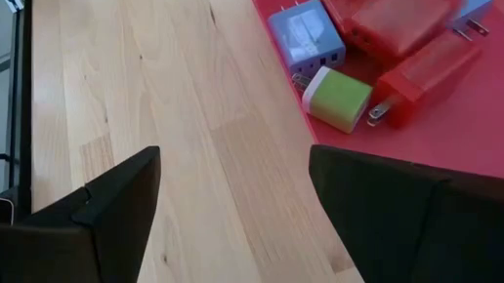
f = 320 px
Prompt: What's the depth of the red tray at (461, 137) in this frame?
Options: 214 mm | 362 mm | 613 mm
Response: 214 mm

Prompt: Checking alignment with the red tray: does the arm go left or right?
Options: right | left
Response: right

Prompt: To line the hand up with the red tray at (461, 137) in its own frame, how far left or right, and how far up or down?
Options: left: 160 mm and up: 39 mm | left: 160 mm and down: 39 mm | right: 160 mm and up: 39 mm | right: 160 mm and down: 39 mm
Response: right: 160 mm and down: 39 mm

